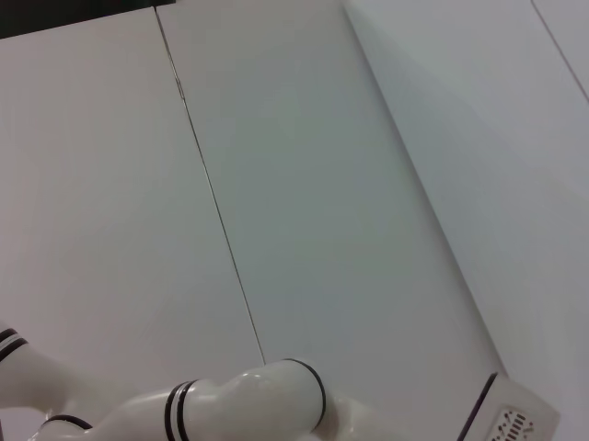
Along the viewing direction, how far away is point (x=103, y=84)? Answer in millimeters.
1093 millimeters
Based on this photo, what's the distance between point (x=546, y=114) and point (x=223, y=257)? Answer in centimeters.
56.8 centimeters
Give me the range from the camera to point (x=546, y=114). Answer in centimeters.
76.9 centimeters
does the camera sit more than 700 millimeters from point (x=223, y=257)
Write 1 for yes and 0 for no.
1
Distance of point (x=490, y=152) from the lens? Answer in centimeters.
89.6 centimeters
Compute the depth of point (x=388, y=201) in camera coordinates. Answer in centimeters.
109.8 centimeters
